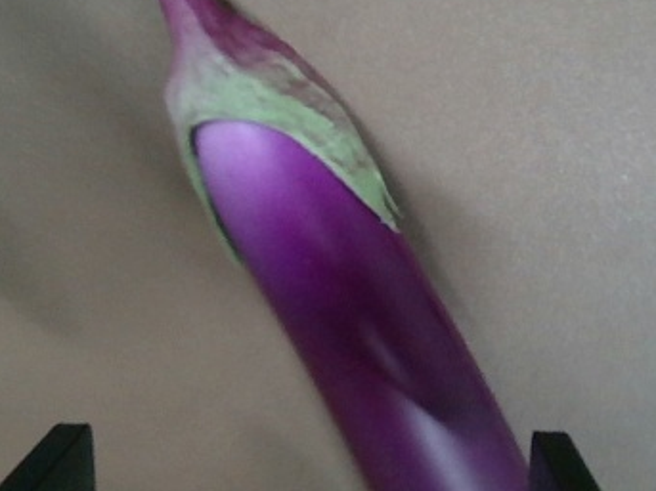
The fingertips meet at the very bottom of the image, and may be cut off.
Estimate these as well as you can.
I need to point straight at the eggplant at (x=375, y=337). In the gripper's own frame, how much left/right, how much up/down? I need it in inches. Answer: Right 0.6 inches; up 1.1 inches
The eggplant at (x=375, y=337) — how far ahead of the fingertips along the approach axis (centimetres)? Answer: ~1.4 centimetres
